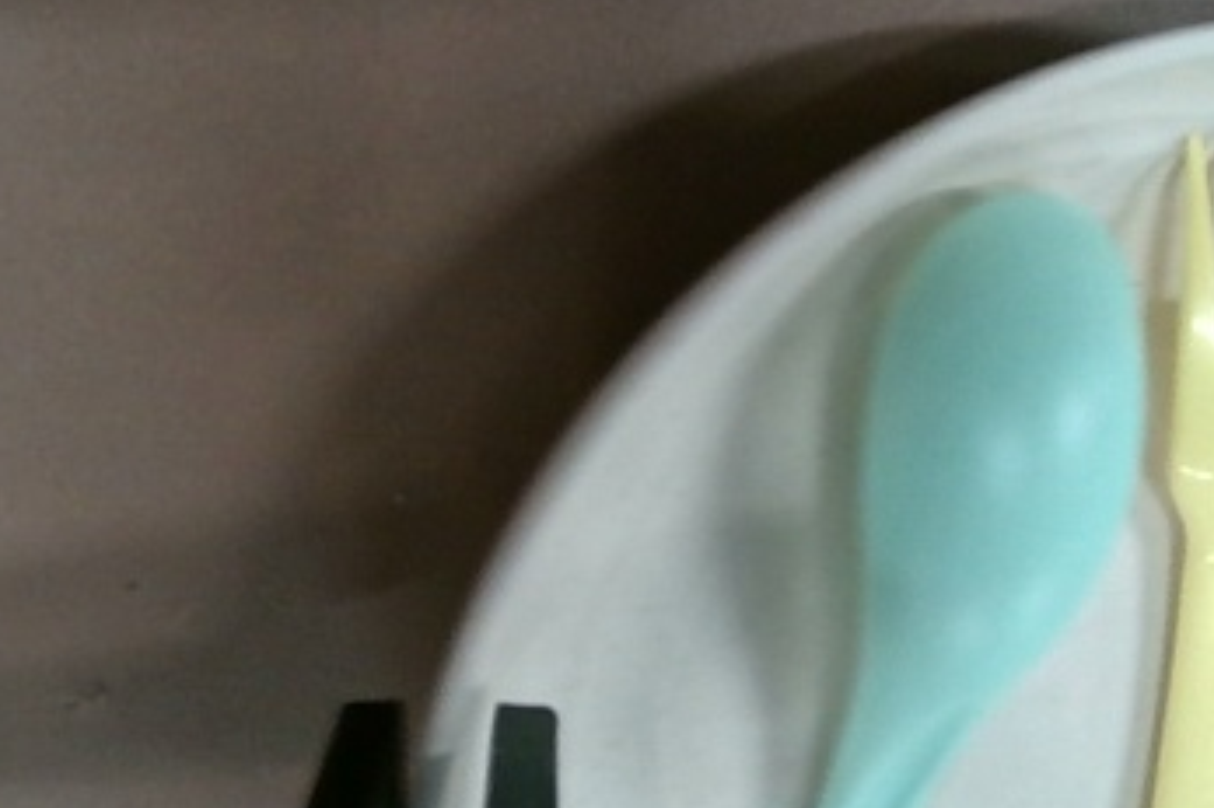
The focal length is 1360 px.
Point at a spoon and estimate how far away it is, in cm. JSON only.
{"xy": [1005, 351], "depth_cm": 15.3}
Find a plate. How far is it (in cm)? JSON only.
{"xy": [666, 599], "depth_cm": 17.4}
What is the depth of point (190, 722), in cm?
16.9
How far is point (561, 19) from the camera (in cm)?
15.2
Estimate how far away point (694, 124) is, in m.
0.161
